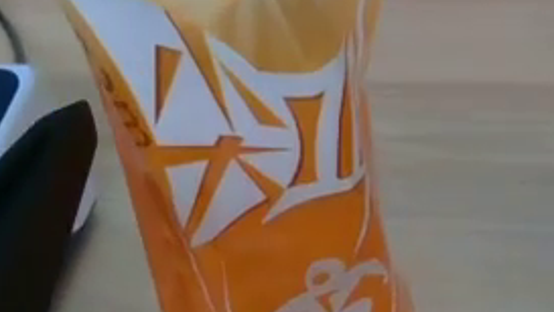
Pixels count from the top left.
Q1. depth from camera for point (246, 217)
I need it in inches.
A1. 4.4in

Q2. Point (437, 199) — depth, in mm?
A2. 247mm

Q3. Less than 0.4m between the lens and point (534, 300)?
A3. yes

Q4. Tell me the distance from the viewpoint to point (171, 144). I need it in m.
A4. 0.101m

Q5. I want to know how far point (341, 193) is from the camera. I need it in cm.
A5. 11.2cm

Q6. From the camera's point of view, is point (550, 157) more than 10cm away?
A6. yes

